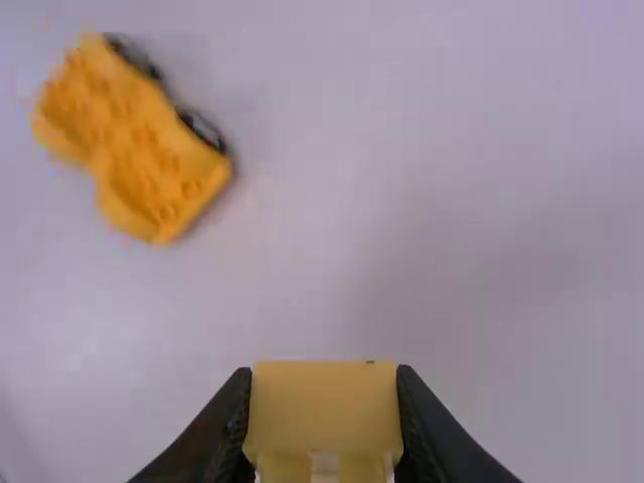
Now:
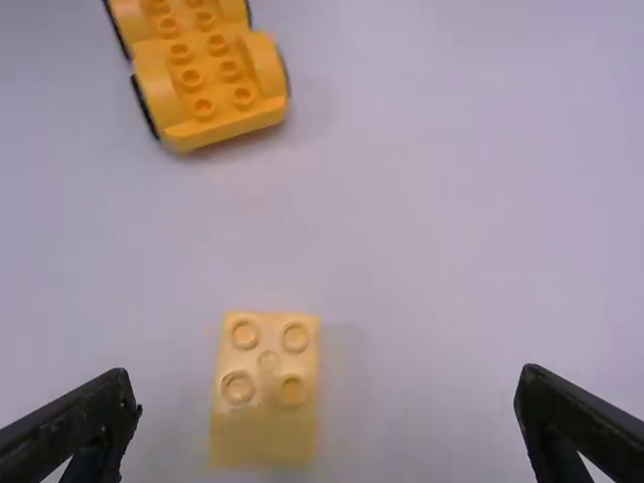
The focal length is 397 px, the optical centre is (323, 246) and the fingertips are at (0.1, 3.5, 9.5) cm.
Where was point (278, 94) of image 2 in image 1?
[213, 167]
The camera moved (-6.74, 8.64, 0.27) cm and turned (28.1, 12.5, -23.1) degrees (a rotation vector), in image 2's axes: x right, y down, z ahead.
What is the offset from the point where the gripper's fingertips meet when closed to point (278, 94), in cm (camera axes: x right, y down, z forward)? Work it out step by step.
Same point in image 1: (213, 167)
Lens distortion: small
Corrected for the turn = (213, 167) rotated by (-28.1, -12.5, 23.1) degrees = (117, 303)
Disparity in y = 303 - 94 = 209 px
Pixels from centre = 303 - 246 = 57 px
Depth = (focal length * move down - pixels from centre * move ahead) / disparity = (397 * 8.64 - 57 * 0.27) / 209 = (3430.08 - 15.39) / 209 = 3414.69 / 209 = 16.3 cm
Right of the camera = (x - centre x) * depth / focal length = (278 - 323) * 16.3 / 397 = -1.8 cm
Down from the camera = (y - centre y) * depth / focal length = (94 - 246) * 16.3 / 397 = -6.2 cm
From the fingertips = (right, down, depth) - fingertips = (-1.8, -6.2, 16.3) - (0.1, 3.5, 9.5) = (-1.9, -9.7, 6.8) cm
Between the fingers? no
